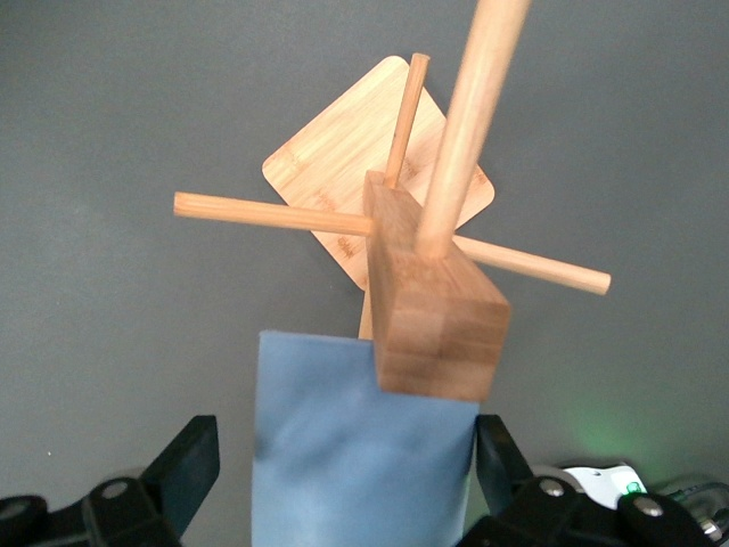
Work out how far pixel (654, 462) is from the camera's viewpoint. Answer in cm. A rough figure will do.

Roughly 52 cm.

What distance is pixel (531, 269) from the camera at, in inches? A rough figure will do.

That's 7 in.

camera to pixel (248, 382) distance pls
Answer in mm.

The camera is 473 mm from pixel (248, 382).

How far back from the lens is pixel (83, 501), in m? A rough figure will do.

Close to 0.10 m.

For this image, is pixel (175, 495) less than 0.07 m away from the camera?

nope

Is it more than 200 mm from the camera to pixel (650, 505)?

nope

